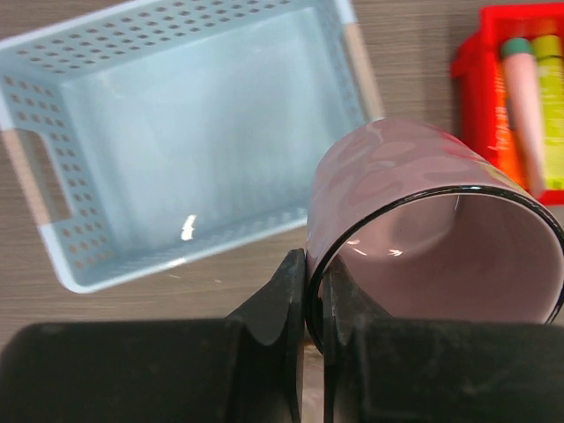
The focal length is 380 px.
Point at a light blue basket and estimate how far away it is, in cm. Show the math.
Position in the image: (77, 238)
Edges: (17, 175), (371, 67)
Apparent size = √((371 − 17)² + (175 − 67)²) = 370 px
Actual size ≈ 30.0 cm
Depth = focal length × actual size ÷ apparent size = 380 × 30.0 ÷ 370 = 30.8 cm
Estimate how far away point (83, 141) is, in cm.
38.1
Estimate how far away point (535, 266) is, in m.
0.138
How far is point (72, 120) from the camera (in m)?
0.378
